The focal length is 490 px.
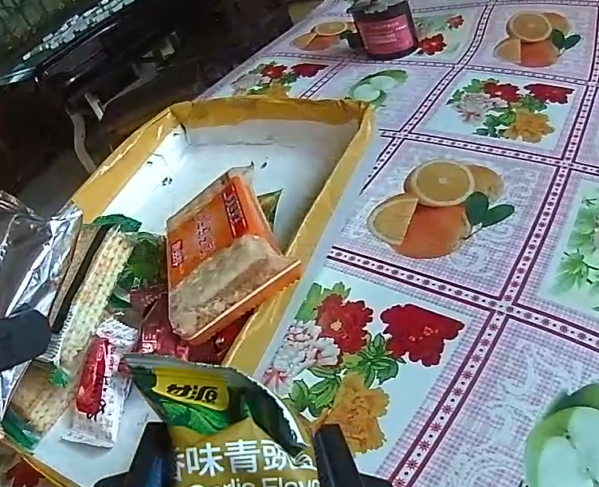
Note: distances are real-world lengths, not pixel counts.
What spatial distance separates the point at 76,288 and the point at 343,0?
21.48 inches

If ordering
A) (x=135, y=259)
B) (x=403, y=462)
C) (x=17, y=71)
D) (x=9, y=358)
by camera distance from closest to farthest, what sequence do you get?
(x=9, y=358), (x=403, y=462), (x=135, y=259), (x=17, y=71)

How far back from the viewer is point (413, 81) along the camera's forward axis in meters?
0.400

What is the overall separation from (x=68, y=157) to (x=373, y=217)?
9.145ft

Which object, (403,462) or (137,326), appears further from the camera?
(137,326)

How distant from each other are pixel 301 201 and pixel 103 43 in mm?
1531

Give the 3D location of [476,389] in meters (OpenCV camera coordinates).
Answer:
(0.076, 0.059, 0.190)

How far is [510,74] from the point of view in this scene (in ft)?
1.204

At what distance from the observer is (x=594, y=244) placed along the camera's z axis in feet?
0.731

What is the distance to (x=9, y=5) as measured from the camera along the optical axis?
2412 millimetres

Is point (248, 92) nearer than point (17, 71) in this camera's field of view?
Yes

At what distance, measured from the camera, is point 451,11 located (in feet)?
1.545

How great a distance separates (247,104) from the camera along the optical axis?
1.226ft

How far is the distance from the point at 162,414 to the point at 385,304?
15.3 cm

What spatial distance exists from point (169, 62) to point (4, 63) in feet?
5.031

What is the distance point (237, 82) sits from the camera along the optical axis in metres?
0.500

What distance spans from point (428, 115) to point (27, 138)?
9.426ft

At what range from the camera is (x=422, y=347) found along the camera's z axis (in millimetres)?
214

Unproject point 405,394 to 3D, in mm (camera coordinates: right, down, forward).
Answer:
(46, 63, 200)

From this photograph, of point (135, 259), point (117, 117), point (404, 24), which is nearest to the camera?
point (135, 259)

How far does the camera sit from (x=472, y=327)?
213mm

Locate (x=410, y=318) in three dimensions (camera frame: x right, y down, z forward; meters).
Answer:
(0.054, 0.035, 0.229)

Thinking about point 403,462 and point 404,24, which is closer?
point 403,462
